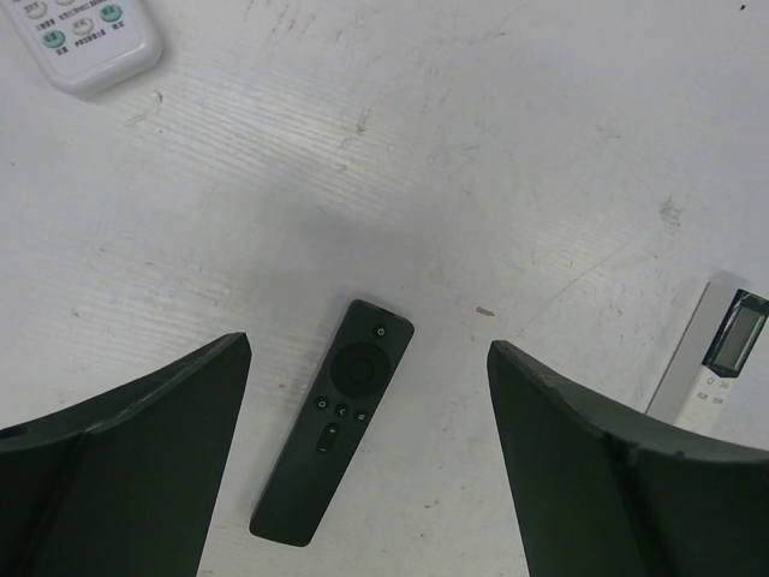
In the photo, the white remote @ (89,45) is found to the left of the gripper.
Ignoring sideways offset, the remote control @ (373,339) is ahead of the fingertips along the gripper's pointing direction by 6.1 cm.
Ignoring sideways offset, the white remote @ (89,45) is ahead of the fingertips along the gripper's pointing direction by 11.8 cm.
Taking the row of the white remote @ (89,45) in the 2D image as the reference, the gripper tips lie below it.
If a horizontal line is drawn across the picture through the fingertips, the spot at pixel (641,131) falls above it.
